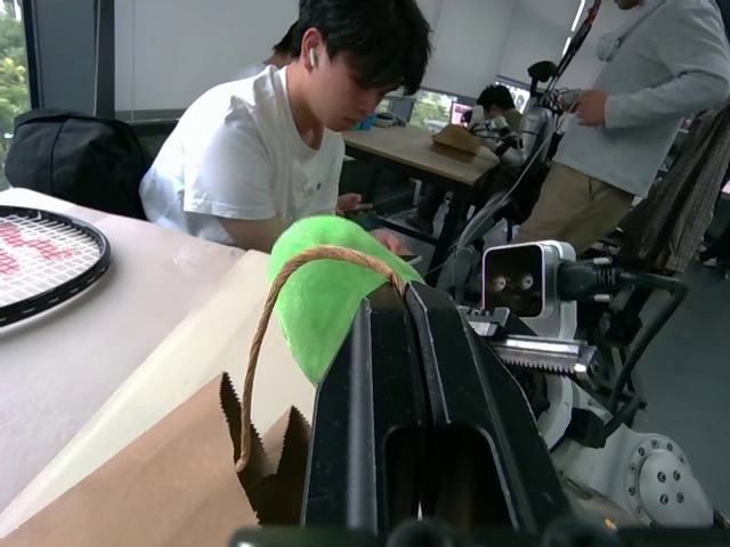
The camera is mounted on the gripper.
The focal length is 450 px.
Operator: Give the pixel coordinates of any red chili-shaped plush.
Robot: not in frame
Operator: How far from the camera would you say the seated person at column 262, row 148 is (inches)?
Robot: 31.0
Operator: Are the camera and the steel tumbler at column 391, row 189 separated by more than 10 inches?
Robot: not in this picture
